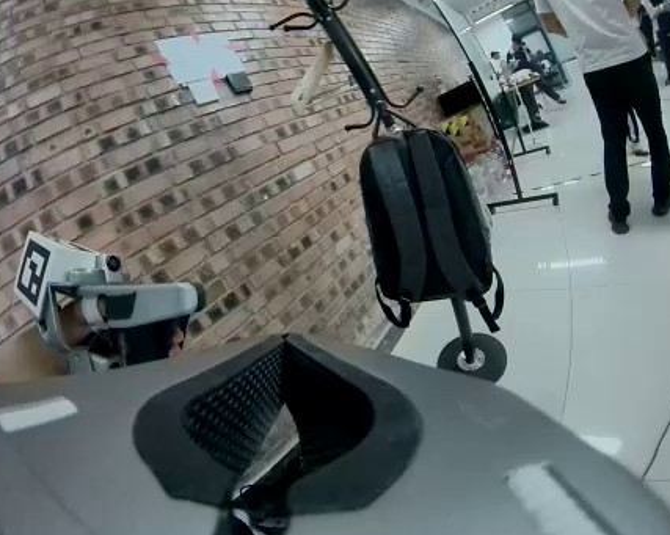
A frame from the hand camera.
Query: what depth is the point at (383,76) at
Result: 133.0 centimetres
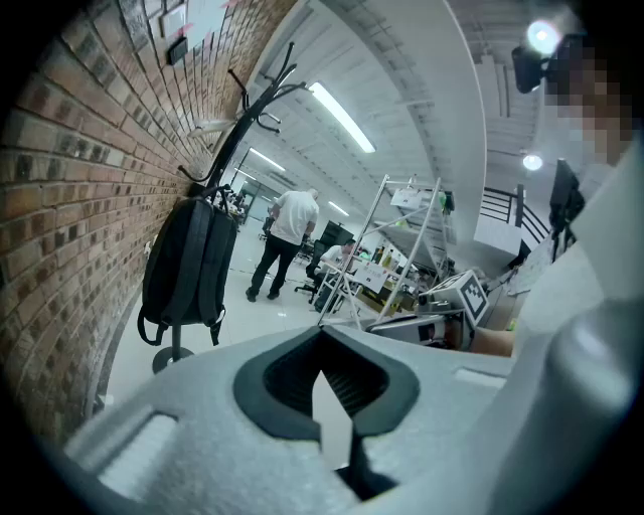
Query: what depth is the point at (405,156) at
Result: 208.1 centimetres
